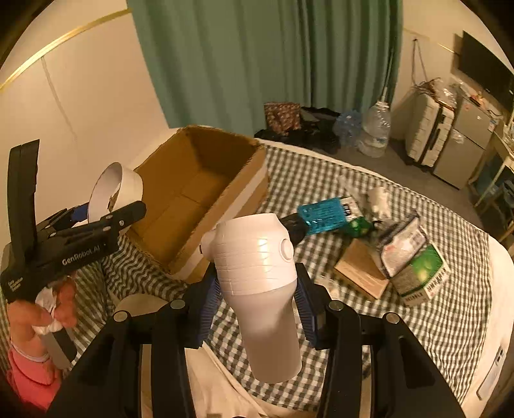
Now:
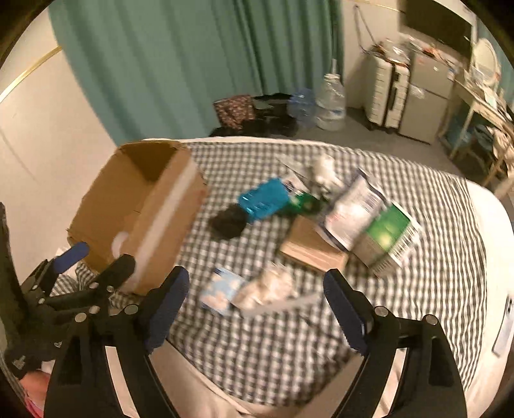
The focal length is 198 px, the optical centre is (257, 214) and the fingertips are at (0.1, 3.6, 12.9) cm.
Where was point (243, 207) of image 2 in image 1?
[303, 219]
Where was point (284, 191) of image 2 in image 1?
[342, 212]
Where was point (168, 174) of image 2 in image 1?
[245, 172]
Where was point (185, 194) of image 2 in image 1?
[252, 194]
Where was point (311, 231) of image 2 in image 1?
[364, 255]
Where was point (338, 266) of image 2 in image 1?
[380, 290]
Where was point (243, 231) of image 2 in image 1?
[301, 242]
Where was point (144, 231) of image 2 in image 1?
[211, 225]
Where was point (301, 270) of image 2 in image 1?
[345, 288]
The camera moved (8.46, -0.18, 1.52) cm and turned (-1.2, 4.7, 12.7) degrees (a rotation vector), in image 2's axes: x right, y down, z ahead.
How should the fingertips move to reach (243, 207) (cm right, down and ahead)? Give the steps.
Match in image 1: (303, 219)
Lens distortion: small
Corrected for the turn = (303, 219) rotated by (1.2, -4.7, -12.7) degrees = (286, 207)
Disparity in x = 286 - 243 = 43 px
Pixels from centre = 286 - 257 = 29 px
Depth = (focal length * move right - pixels from centre * move ahead) / disparity = (198 * 8.46 - 29 * 1.52) / 43 = (1675.08 - 44.08) / 43 = 1631 / 43 = 37.9 cm
Right of the camera = (x - centre x) * depth / focal length = (243 - 257) * 37.9 / 198 = -2.7 cm
Down from the camera = (y - centre y) * depth / focal length = (207 - 214) * 37.9 / 198 = -1.3 cm
Offset = (right, down, depth) - fingertips = (-2.7, -1.3, 37.9) - (0.1, 3.6, 12.9) = (-2.8, -4.9, 25.0) cm
Is that point where the fingertips would close? no
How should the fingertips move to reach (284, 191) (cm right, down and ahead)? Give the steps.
Match in image 1: (342, 212)
Lens distortion: too large to triangulate
Depth by eye: about 37.1 cm
Right of the camera = (x - centre x) * depth / focal length = (284 - 257) * 37.1 / 198 = 5.1 cm
Down from the camera = (y - centre y) * depth / focal length = (191 - 214) * 37.1 / 198 = -4.3 cm
Offset = (right, down, depth) - fingertips = (5.1, -4.3, 37.1) - (0.1, 3.6, 12.9) = (5.0, -7.9, 24.2) cm
Is that point where the fingertips would close? no
